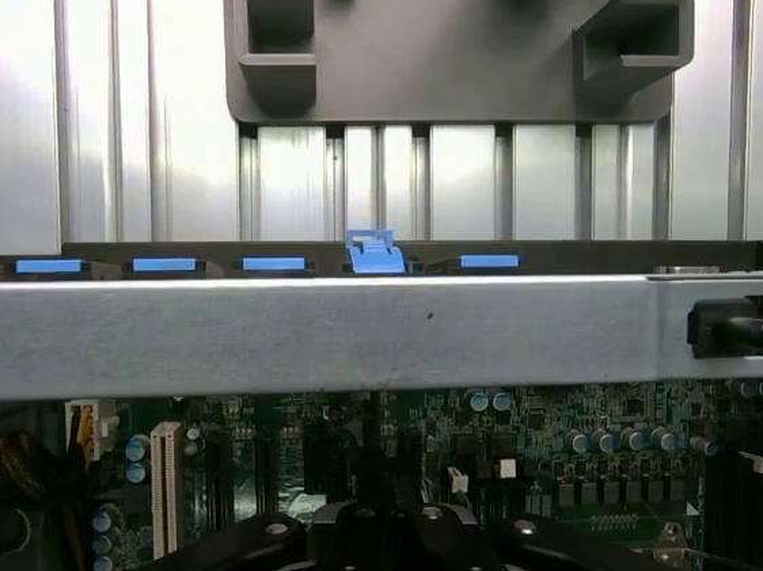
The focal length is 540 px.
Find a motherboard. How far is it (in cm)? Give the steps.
Location: (607, 459)
Edges: (96, 491), (706, 466)
Span in the image = sqrt((706 - 96)^2 + (491 - 466)^2) = 611 px
Real span: about 27.6 cm
Distance from the camera = focal length * real span / span in the image = 540 * 27.6 / 611 = 24.4 cm
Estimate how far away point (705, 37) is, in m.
0.260
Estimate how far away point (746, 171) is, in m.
0.264
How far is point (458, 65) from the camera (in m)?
0.247
